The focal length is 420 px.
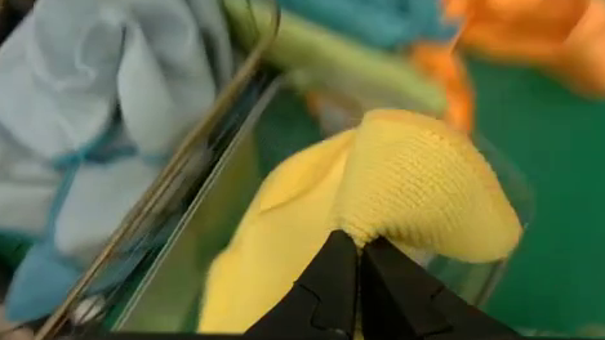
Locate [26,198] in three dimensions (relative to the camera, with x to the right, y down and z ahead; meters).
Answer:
(-0.179, 0.019, 0.270)

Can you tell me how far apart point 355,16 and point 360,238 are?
8.30 inches

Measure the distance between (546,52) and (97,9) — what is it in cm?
30.7

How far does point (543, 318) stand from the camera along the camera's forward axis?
11.39 inches

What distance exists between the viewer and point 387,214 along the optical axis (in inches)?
3.95

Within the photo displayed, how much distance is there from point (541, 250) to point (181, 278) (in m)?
0.25

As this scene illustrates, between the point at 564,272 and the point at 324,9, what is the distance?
9.84 inches

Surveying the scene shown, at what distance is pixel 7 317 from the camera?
0.30m

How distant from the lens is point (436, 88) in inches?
10.49

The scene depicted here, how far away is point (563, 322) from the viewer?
287 millimetres

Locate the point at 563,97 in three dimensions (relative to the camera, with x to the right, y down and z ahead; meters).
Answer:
(0.202, -0.056, 0.321)

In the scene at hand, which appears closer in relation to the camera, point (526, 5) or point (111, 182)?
point (111, 182)

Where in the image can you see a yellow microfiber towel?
[275, 223]

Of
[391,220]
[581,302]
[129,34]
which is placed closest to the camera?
[391,220]

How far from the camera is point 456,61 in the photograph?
12.15 inches

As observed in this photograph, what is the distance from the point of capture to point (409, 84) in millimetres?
263

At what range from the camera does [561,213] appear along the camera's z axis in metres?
0.30

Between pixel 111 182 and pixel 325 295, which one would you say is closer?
pixel 325 295
